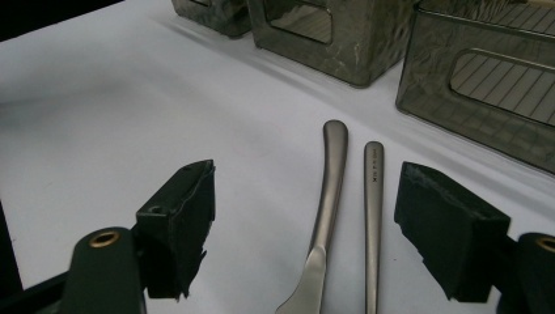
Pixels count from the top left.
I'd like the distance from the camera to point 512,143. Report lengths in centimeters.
17.4 centimeters
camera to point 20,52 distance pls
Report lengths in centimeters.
40.4 centimeters
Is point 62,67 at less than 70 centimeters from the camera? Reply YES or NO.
YES
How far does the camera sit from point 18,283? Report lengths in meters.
0.166 meters
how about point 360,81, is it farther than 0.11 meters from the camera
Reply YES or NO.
YES
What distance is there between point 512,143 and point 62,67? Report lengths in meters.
0.466 meters
